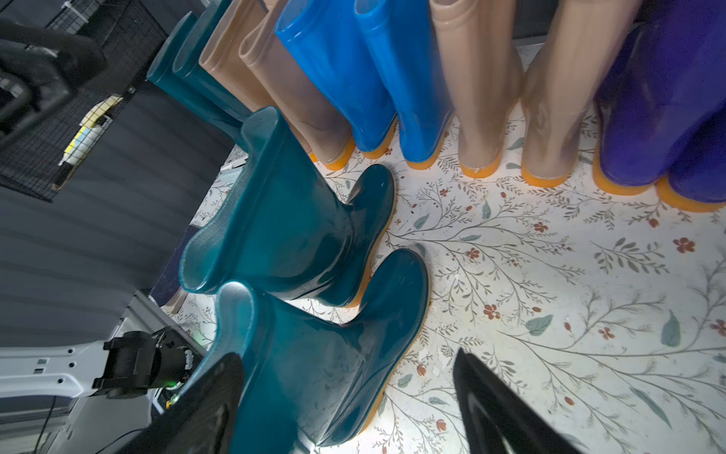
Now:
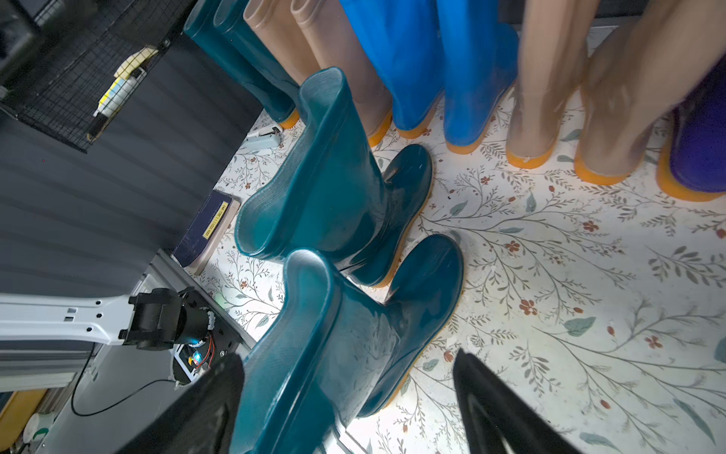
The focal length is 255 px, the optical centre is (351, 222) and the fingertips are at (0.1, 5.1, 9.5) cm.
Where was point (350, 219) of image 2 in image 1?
[306, 243]
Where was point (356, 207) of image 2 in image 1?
[311, 231]
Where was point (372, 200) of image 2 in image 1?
[333, 223]
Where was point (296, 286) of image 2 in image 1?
[232, 317]
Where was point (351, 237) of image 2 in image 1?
[311, 260]
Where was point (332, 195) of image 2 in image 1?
[279, 223]
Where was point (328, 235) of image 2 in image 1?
[281, 262]
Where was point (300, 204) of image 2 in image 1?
[241, 236]
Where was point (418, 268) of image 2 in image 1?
[384, 284]
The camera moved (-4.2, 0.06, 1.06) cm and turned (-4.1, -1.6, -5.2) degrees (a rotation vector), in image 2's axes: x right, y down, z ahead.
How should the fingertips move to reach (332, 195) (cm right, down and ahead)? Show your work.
Match in image 1: (279, 223)
Lens distortion: small
With the camera's turn undone = (279, 223) rotated by (4.1, 1.6, 5.2) degrees = (287, 199)
Disparity in x = 287 − 332 = -45 px
Pixels from centre = 287 − 351 = -64 px
Depth = (focal length × move right − pixels from centre × move ahead) ÷ disparity = (255 × (-4.2) − (-64) × 1.06) ÷ (-45) = (-1071 − (-67.84)) ÷ (-45) = -1003.16 ÷ (-45) = 22.3 cm
Right of the camera ≈ -1.7 cm
Down from the camera ≈ -2.2 cm
Offset = (right, down, depth) − fingertips = (-1.7, -2.2, 22.3) − (0.1, 5.1, 9.5) = (-1.8, -7.3, 12.8) cm
Between the fingers? no
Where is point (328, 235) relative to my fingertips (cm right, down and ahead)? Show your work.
Match in image 1: (281, 262)
Lens distortion: small
With the camera's turn undone = (281, 262) rotated by (4.1, 1.6, 5.2) degrees = (287, 237)
Disparity in x = 287 − 328 = -41 px
Pixels from centre = 287 − 351 = -64 px
Depth = (focal length × move right − pixels from centre × move ahead) ÷ disparity = (255 × (-4.2) − (-64) × 1.06) ÷ (-41) = (-1071 − (-67.84)) ÷ (-41) = -1003.16 ÷ (-41) = 24.5 cm
Right of the camera ≈ -2.3 cm
Down from the camera ≈ 1.1 cm
Offset = (right, down, depth) − fingertips = (-2.3, 1.1, 24.5) − (0.1, 5.1, 9.5) = (-2.4, -4.0, 15.0) cm
Between the fingers? no
